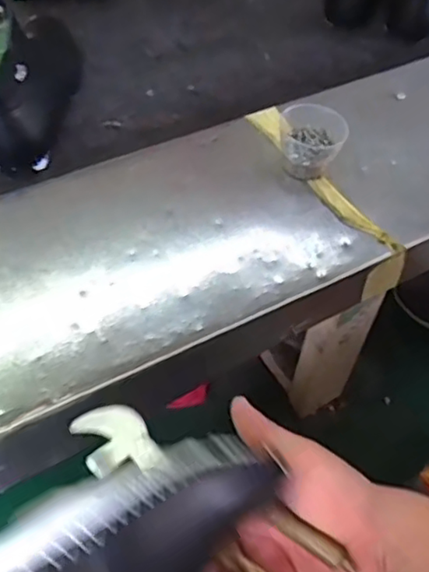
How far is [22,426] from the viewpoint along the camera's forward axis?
44.7 cm

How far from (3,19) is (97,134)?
0.150 m

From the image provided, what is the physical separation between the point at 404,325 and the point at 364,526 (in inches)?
37.61

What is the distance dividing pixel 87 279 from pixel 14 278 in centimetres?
6.0

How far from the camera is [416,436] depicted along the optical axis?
125.5 centimetres

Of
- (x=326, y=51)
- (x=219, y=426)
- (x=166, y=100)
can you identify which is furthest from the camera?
(x=219, y=426)

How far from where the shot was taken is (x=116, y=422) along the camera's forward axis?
0.422 metres

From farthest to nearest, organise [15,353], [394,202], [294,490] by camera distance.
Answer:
1. [394,202]
2. [15,353]
3. [294,490]

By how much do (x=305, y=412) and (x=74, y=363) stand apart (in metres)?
0.813

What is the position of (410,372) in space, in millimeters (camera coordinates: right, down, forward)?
(397, 174, 1269)

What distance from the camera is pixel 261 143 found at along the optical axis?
63.5 centimetres

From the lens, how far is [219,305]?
512 millimetres

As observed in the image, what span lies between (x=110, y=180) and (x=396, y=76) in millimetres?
344

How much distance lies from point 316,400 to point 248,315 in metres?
0.721

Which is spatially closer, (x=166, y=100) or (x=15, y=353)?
(x=15, y=353)

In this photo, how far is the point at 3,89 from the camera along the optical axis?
59.3cm

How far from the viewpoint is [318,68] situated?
2.551 feet

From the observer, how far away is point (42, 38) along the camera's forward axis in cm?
74.0

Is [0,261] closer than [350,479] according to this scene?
No

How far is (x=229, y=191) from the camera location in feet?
1.949

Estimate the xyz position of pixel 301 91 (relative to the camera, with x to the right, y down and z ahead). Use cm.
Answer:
(10.5, -23.4, 74.3)

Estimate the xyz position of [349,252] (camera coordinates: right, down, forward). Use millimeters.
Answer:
(119, -30, 552)

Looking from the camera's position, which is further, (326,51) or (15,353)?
(326,51)
